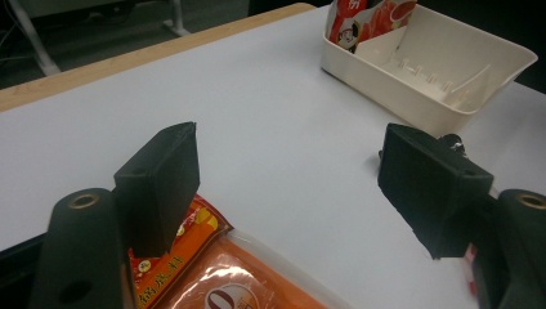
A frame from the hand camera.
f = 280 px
Of the two, the spot at pixel [407, 19] and the bin located at [401, 97], which is closest to the camera? Use a full sentence.
Looking at the spot at pixel [407, 19] and the bin located at [401, 97], what sits nearer the lens is the bin located at [401, 97].
Checking: how far is the bin located at [401, 97] from the spot at pixel [301, 231]? Reply in plain English.
Straight-line distance, the bin located at [401, 97] to the spot at pixel [301, 231]: 21.5 centimeters.
From the camera's point of view, is the spot at pixel [240, 81] more than 80 centimeters away?
no
